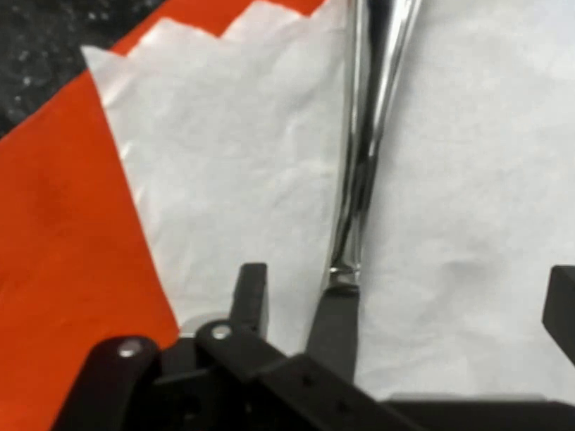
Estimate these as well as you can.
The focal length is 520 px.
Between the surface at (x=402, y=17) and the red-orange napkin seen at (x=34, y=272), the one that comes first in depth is the surface at (x=402, y=17).
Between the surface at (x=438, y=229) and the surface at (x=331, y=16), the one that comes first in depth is the surface at (x=331, y=16).
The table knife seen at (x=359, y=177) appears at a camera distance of 16.2 centimeters.
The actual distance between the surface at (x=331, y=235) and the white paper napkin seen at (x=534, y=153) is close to 7.1 centimeters.
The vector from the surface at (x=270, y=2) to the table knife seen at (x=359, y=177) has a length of 5.7 centimeters.
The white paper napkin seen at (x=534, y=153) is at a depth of 16.6 centimeters.
